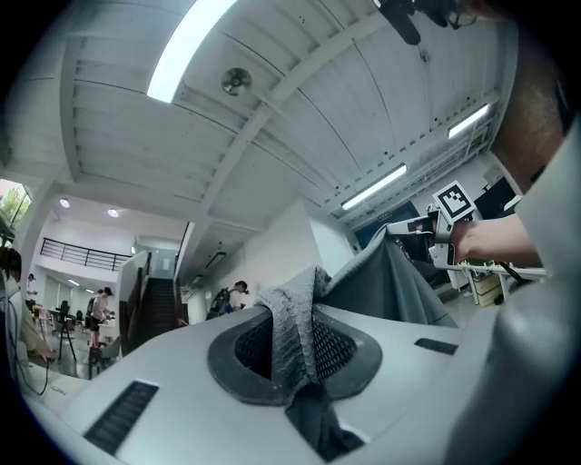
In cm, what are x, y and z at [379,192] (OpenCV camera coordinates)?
(194.9, -91.9, 265.9)

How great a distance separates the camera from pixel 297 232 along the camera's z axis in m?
2.225

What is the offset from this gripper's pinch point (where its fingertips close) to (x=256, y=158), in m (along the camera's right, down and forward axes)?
(-0.426, -0.983, 1.438)

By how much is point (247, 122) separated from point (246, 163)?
0.523 meters

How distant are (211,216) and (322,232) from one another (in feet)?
5.943

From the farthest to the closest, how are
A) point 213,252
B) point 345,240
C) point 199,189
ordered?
point 213,252, point 345,240, point 199,189

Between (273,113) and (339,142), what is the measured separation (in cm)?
92.3

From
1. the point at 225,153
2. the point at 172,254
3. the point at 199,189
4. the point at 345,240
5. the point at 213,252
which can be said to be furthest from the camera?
the point at 172,254

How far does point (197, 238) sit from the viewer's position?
7.578 ft

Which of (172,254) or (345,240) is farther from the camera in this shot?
(172,254)

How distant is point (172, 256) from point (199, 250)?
538.7 cm

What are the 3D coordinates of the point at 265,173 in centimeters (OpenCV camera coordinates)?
(-34.4, -82.8, 179.6)

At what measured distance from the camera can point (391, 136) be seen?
153.4 centimetres

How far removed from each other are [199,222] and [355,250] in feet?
11.311

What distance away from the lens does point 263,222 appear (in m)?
2.828

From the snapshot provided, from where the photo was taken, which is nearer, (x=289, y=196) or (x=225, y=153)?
(x=225, y=153)

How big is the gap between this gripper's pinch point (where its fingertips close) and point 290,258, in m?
2.153

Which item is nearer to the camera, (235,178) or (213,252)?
(235,178)

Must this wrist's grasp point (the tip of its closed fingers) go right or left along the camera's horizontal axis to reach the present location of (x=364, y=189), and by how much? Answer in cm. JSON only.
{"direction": "right", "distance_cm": 113.7}

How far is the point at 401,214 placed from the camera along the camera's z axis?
3.264 meters

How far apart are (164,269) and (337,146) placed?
8.883m

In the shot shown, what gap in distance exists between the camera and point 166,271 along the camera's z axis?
568.4 cm

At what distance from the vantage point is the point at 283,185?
2.085 m

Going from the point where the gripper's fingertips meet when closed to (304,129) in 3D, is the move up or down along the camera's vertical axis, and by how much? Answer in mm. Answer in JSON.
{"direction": "up", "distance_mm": 1241}

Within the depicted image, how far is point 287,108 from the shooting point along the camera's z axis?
109.5cm

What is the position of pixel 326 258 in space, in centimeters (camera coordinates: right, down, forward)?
(51.8, 35.7, 193.3)

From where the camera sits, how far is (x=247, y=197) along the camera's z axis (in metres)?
2.108
